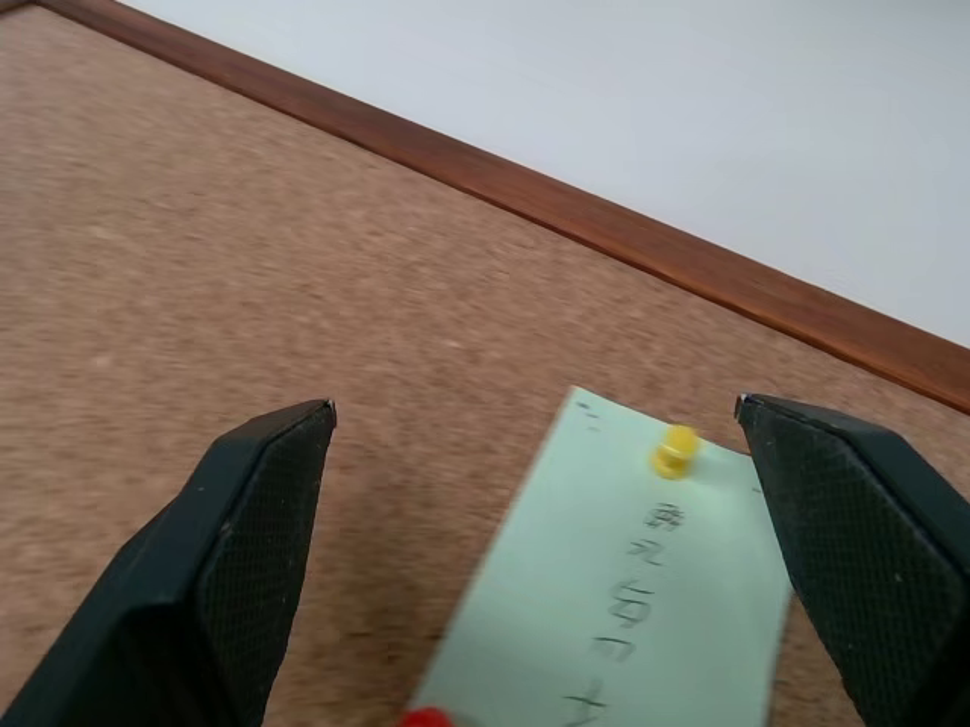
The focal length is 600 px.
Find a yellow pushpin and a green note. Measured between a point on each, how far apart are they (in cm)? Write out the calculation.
Yellow pushpin: at (675, 452), depth ~ 11.1 cm
Green note: at (637, 599), depth ~ 10.3 cm
Offset across the image ~ 2.6 cm
Depth offset = 11.1 - 10.3 = 0.8 cm
Total distance = sqrt(offset across the image**2 + depth offset**2) = sqrt(2.6**2 + 0.8**2) = 2.7 cm
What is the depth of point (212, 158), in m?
0.175
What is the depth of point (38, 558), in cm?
10.5
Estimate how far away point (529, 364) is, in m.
0.133
